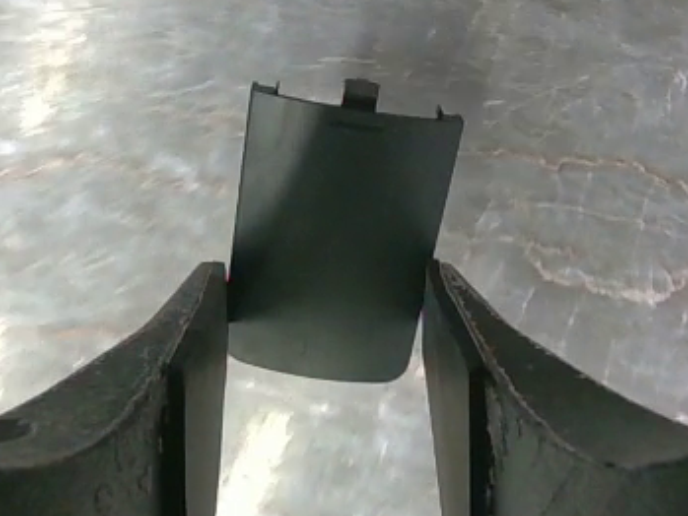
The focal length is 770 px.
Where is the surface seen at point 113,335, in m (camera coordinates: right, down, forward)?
(-0.063, 0.021, 0.212)

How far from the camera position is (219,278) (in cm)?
13.5

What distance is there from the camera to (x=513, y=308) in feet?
0.669

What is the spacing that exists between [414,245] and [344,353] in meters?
0.026

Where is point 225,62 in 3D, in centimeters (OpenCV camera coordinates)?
(-2.8, -4.6, 17.6)

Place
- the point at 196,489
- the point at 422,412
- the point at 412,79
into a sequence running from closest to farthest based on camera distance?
the point at 196,489 < the point at 412,79 < the point at 422,412

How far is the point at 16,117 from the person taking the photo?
0.184 meters

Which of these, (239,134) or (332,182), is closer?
(332,182)

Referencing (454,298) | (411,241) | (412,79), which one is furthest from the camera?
(412,79)

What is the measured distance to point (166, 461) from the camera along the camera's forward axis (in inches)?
3.27

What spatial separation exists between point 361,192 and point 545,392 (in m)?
0.060

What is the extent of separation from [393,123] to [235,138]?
0.063m

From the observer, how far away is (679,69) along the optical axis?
6.84 inches

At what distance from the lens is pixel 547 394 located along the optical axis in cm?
8.7

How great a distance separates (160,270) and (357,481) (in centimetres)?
8.6

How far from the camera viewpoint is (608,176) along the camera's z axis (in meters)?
0.186

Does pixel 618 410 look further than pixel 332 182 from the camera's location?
No

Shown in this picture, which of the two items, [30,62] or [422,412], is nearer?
[30,62]

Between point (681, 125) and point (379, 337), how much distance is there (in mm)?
91

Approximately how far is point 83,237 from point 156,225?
0.020m

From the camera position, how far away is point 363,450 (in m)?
0.227

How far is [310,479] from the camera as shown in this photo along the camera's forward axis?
0.232 meters

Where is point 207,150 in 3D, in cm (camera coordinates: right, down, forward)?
(-3.3, -2.6, 18.6)
